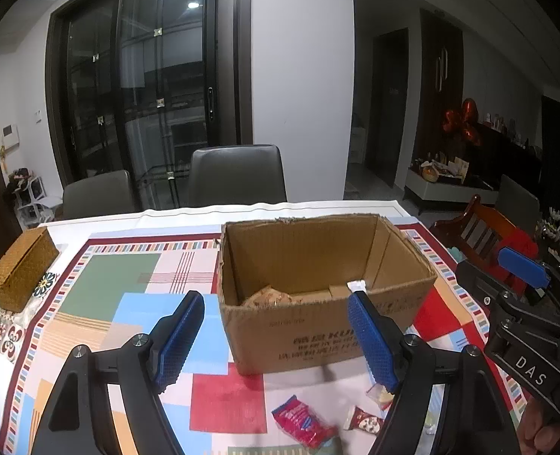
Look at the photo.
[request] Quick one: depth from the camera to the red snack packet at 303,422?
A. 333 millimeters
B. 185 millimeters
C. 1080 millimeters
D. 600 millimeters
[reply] B
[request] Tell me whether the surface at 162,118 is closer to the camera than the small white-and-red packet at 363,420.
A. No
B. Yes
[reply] A
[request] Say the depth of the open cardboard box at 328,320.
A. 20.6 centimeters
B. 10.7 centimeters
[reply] A
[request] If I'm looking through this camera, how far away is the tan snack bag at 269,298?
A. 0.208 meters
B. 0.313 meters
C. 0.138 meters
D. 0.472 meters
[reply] B
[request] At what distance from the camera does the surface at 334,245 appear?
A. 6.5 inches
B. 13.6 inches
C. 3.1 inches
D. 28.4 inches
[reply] B
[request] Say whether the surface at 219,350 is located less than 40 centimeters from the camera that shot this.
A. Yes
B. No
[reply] A
